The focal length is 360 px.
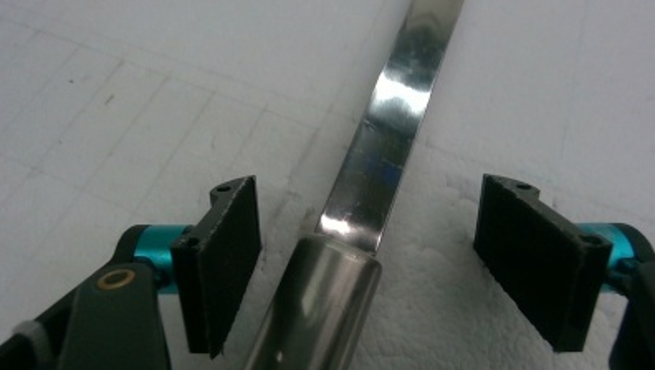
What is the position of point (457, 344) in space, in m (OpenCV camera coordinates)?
(0.033, 0.040, 0.089)

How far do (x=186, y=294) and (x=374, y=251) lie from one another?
4.8cm

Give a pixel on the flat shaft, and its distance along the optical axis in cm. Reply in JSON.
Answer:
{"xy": [389, 113], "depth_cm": 11.3}

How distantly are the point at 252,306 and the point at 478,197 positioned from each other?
7.1 cm

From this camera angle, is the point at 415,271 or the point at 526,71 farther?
the point at 526,71

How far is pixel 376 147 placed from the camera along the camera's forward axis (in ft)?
0.355

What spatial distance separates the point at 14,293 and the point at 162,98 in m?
0.070

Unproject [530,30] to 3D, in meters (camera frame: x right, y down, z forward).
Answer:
(0.073, -0.056, 0.128)

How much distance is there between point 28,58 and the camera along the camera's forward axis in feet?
0.428

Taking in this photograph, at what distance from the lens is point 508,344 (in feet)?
0.294

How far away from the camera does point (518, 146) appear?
10.9 centimetres

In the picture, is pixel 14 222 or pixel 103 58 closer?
pixel 14 222

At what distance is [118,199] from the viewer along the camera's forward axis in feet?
0.352

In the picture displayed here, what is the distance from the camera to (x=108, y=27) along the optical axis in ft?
0.446

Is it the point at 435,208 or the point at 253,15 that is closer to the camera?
the point at 435,208

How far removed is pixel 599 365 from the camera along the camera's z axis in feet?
0.283

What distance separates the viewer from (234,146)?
0.113 meters

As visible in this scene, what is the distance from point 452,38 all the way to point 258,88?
0.232 feet
